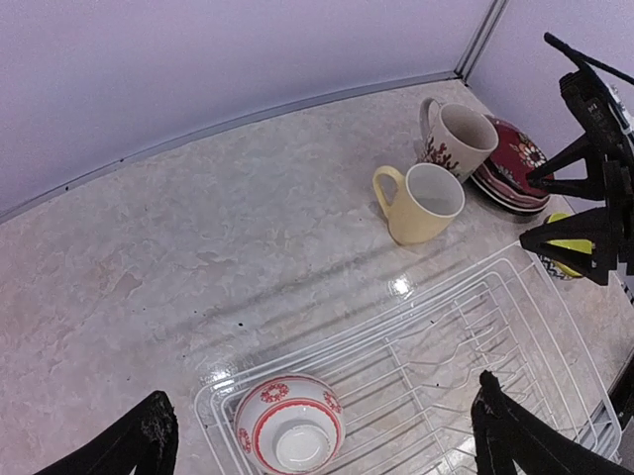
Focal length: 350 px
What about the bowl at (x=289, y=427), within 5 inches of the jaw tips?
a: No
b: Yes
a
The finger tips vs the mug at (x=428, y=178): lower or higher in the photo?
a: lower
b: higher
a
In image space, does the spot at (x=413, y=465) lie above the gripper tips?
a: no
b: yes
a
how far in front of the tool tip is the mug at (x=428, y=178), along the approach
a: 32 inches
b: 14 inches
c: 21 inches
b
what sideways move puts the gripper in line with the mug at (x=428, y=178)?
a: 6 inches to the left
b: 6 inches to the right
b
